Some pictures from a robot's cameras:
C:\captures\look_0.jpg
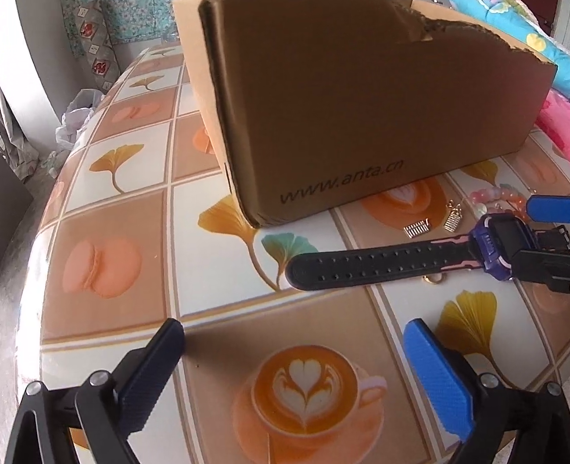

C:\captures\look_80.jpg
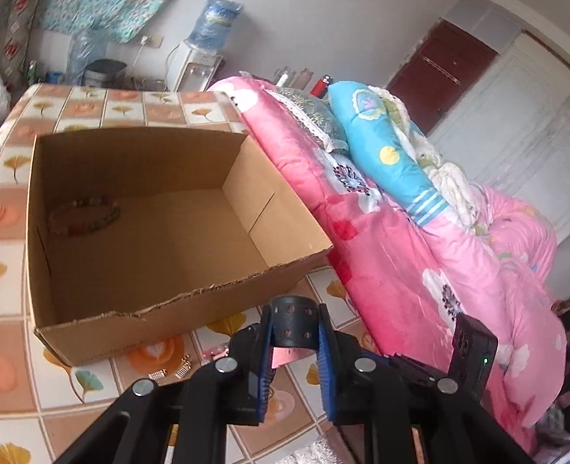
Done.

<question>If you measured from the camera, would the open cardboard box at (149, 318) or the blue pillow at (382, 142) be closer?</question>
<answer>The open cardboard box</answer>
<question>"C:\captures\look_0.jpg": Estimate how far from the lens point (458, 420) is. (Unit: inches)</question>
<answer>2.1 in</answer>
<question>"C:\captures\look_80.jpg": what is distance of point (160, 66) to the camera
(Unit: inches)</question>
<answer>60.4 in</answer>
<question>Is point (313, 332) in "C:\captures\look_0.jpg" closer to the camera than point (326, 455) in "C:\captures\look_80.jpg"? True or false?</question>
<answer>True</answer>
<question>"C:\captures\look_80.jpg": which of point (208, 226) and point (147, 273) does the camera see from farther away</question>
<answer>Point (208, 226)</answer>
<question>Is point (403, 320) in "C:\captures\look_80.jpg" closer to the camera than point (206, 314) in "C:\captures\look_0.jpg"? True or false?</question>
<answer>False</answer>
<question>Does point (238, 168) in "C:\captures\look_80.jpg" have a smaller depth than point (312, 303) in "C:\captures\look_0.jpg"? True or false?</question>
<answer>False</answer>
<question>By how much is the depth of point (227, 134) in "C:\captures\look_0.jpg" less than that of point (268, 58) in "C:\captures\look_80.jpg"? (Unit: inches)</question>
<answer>70.7 in</answer>
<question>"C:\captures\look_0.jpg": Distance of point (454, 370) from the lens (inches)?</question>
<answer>2.6 in</answer>
